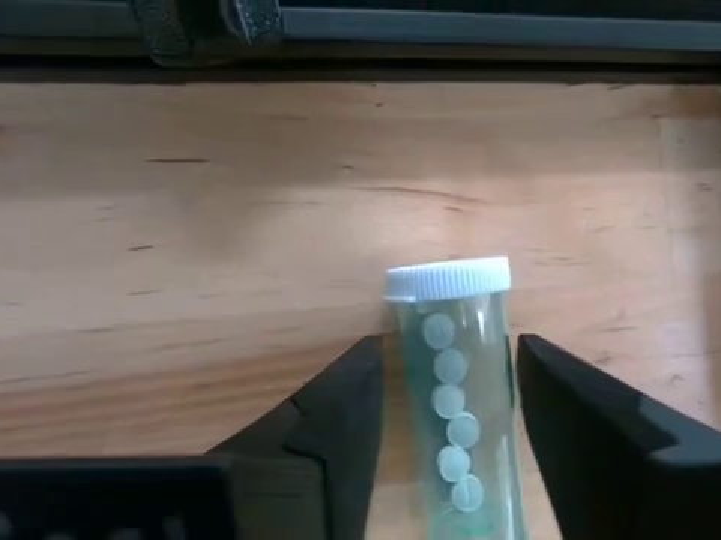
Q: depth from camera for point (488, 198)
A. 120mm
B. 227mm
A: A
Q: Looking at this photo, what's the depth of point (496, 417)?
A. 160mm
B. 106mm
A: B
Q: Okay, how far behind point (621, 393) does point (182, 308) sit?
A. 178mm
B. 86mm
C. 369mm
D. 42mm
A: D
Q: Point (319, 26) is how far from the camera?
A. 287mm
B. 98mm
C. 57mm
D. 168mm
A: B
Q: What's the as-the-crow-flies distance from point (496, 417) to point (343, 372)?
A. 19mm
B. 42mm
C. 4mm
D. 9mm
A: B
